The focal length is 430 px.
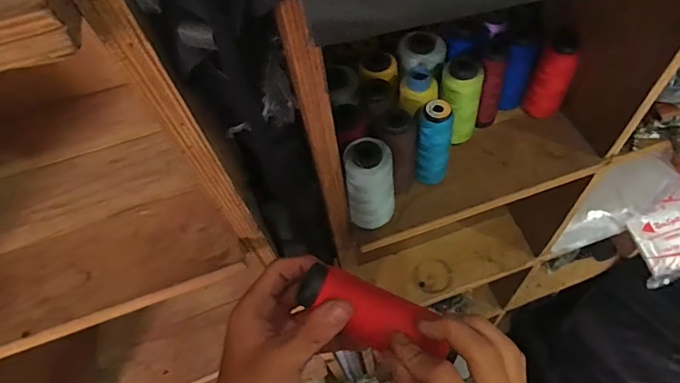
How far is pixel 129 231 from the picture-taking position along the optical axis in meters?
0.473

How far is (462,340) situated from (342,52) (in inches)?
16.82

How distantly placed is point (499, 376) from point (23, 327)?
0.427 m

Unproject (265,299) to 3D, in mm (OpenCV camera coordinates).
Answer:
(-50, 74, 301)

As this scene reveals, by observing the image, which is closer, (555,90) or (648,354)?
(555,90)

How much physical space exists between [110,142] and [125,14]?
0.349m

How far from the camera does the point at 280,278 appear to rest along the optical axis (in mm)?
316

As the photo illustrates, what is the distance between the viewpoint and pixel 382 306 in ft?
0.916

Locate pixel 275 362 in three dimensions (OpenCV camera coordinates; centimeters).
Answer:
(-3.8, 10.3, 26.4)

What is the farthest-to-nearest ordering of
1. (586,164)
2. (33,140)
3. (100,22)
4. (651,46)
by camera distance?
(33,140), (586,164), (651,46), (100,22)

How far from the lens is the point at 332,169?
393 millimetres

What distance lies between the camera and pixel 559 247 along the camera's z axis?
742 millimetres

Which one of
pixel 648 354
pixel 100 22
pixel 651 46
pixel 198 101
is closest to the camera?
pixel 100 22

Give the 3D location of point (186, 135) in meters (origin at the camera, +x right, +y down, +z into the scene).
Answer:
(-0.111, -0.041, 0.323)

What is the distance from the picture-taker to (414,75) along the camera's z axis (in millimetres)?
450

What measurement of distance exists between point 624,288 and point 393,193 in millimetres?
746

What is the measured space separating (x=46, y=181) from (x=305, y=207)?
0.309 metres

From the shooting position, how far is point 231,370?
282mm

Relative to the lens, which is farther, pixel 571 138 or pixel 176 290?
pixel 571 138

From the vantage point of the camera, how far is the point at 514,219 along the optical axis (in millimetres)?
759

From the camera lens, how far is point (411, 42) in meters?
0.480

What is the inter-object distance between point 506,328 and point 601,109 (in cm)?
93.5

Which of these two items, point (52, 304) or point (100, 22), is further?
point (52, 304)
